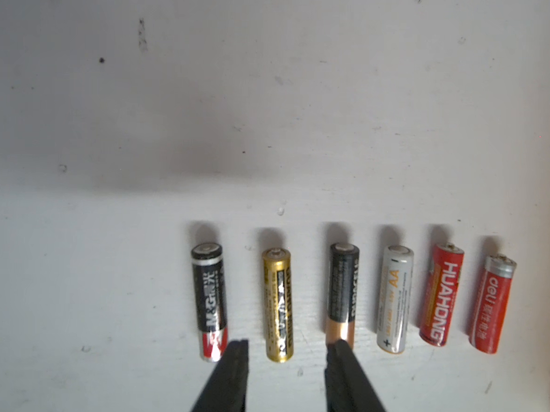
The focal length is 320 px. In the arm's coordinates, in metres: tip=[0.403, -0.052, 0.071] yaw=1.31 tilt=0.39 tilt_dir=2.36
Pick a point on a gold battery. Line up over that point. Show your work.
Gold battery: pixel (278, 305)
Where the gripper would land: (270, 283)
Offset right in the image ≈ 0.004 m
Offset up in the image ≈ -0.009 m
Image right, in the arm's axes = (cos(yaw), sin(yaw)) = (cos(1.31), sin(1.31)) = (0.258, 0.966)
Image up, in the arm's axes = (-sin(yaw), cos(yaw)) = (-0.966, 0.258)
Move = offset right * image right + offset up * image up = 0.004 * (0.258, 0.966) + (-0.009) * (-0.966, 0.258) = (0.010, 0.002) m
Target = tip + move = (0.403, -0.052) + (0.010, 0.002) = (0.413, -0.050) m
Length of the move = sqrt(0.010^2 + 0.002^2) = 0.010 m
Lined up already (within 0.02 m)? 0.010 < 0.02, so yes
